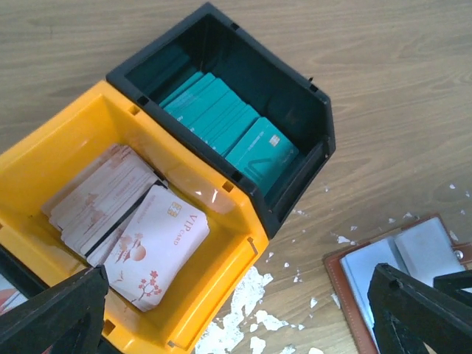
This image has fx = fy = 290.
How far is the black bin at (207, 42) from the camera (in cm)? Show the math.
True span ≈ 18.1 cm
Opposite edges: (163, 35), (311, 179)
Span in the image = √((311 - 163)² + (179 - 35)²) = 206 px
Distance = focal length · true span / span in the image = 290 · 18.1 / 206 = 25.5 cm
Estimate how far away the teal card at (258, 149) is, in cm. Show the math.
True span ≈ 5.3 cm
Opposite edges: (243, 136), (282, 171)
Span in the image = √((282 - 243)² + (171 - 136)²) = 52 px
Distance = focal length · true span / span in the image = 290 · 5.3 / 52 = 29.6 cm
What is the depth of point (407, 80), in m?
0.392
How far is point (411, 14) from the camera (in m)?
0.439
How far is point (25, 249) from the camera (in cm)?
16.8
